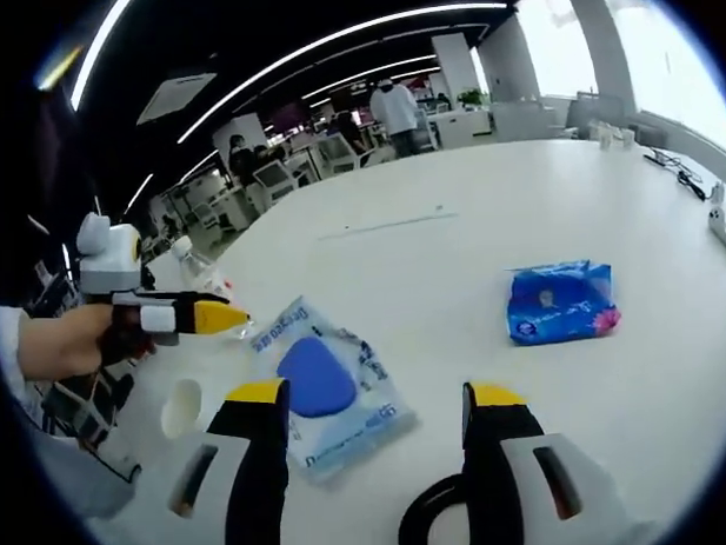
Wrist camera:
Say the depth of the blue pack near [563, 303].
=> 0.2 m
Quick one: depth of point [490, 194]?
A. 0.8 m
B. 0.4 m
=> B.
What's the depth of point [248, 119] in this frame?
A. 1.8 m
B. 3.5 m
C. 2.5 m
D. 4.9 m
=> D.
What is the direct line distance between point [385, 153] and the blue pack near [563, 303]?
A. 1.7 m
B. 2.9 m
=> B.
Which is nearer in depth, point [546, 127] or point [251, 91]?
A. point [546, 127]
B. point [251, 91]
=> A.
I'd like the distance from the camera to point [385, 153].
A. 1.6 m
B. 2.7 m
C. 4.5 m
D. 7.5 m
=> B.
Guess how far point [450, 260] is from the lens.
A. 0.3 m
B. 0.7 m
=> A.
Find the distance between point [450, 260] and point [332, 161].
A. 0.9 m
B. 2.8 m
C. 0.5 m
D. 1.6 m
=> B.
